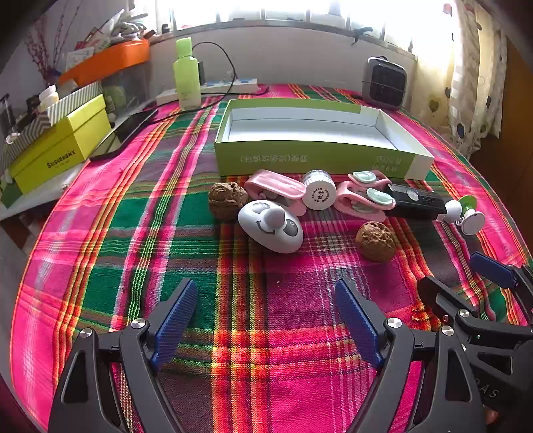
| the power strip vs the small white jar closest | The small white jar |
| the small white jar tip-to-tip length | 3.1 cm |
| more distant: the empty green-and-white box or the green bottle | The green bottle |
| farther target (the white smiley egg toy, the small heater) | The small heater |
